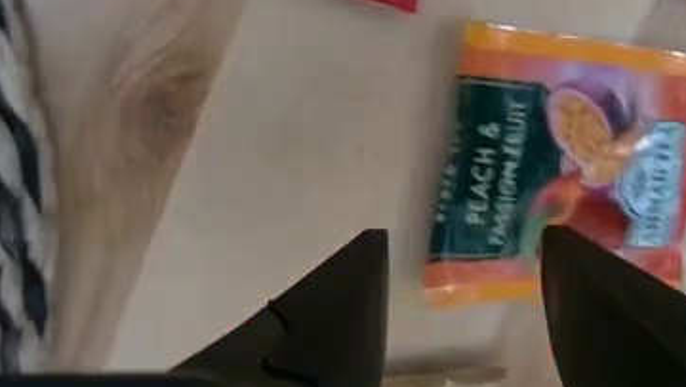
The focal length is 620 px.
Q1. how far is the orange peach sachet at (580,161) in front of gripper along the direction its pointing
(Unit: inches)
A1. 1.8 in

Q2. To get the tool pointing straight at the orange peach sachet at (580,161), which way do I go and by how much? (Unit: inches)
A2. Right: 1.2 in, then up: 0.0 in

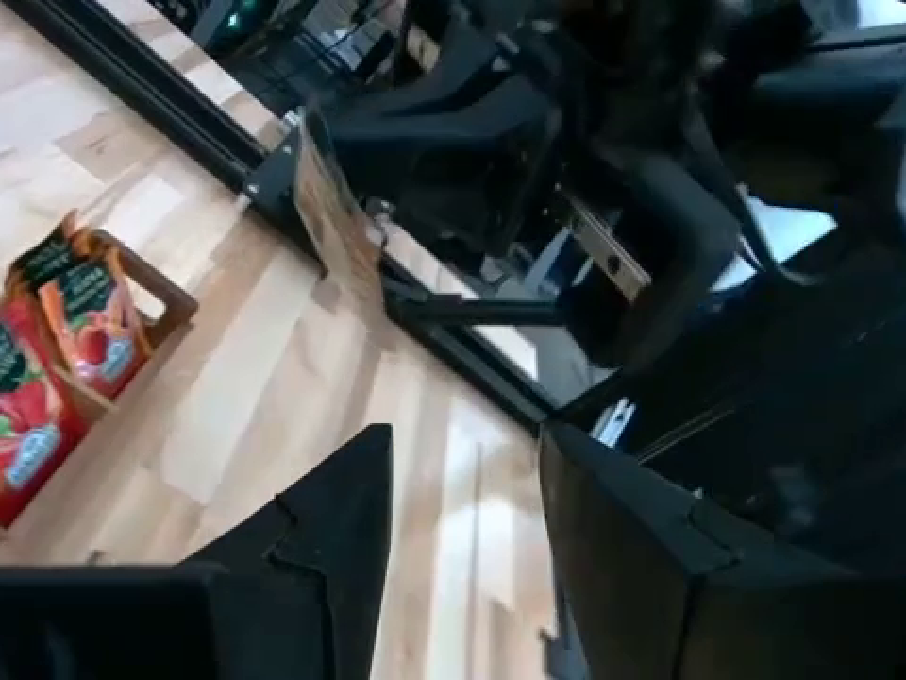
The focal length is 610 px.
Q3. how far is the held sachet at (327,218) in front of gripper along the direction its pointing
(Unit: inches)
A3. 4.2 in

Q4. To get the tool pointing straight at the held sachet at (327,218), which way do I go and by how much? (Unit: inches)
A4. Left: 1.5 in, then up: 1.0 in

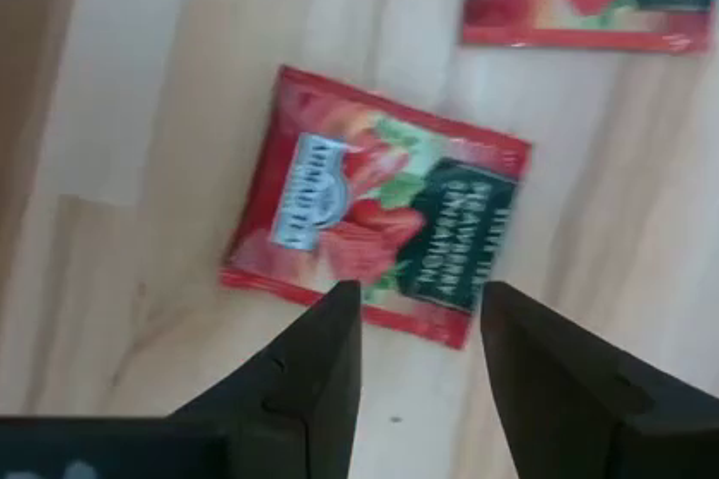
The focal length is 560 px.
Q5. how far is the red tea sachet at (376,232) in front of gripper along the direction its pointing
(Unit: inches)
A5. 2.1 in

